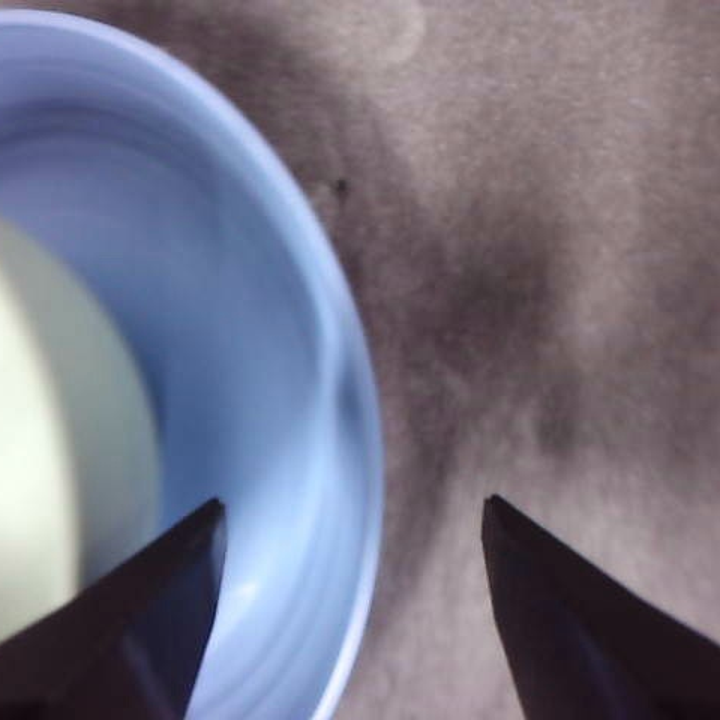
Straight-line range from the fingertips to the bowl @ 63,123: 13.1cm.
